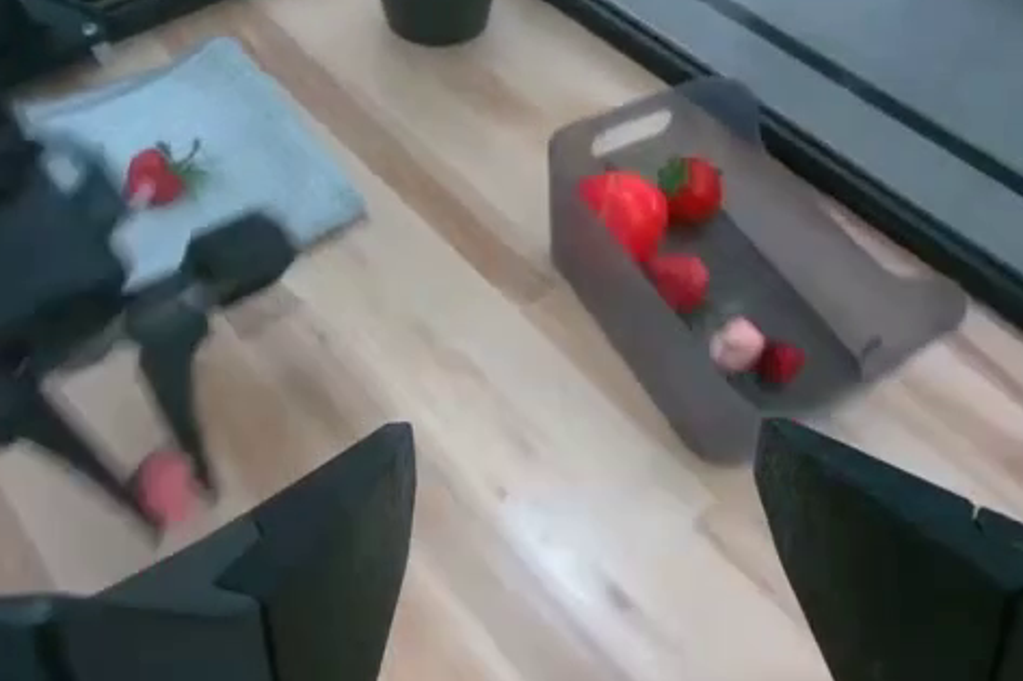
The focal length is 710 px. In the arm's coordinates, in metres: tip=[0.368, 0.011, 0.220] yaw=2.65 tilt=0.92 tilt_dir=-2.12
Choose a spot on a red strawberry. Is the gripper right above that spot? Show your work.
Red strawberry: at (680, 275)
Going straight down, the gripper lands at: (504, 650)
Offset right in the picture: about 0.095 m
Offset up in the picture: about 0.189 m
Picture right, in the arm's axes = (cos(yaw), sin(yaw)) = (cos(2.65), sin(2.65)) = (-0.882, 0.472)
Picture up, in the arm's axes = (-sin(yaw), cos(yaw)) = (-0.472, -0.882)
Move = offset right * picture right + offset up * picture up = 0.095 * (-0.882, 0.472) + 0.189 * (-0.472, -0.882) = (-0.173, -0.122) m
Target = tip + move = (0.368, 0.011) + (-0.173, -0.122) = (0.195, -0.111) m
Distance to move = sqrt((-0.173)^2 + (-0.122)^2) = 0.212 m
Lined up (within 0.02 m)? 0.212 >= 0.02, so no
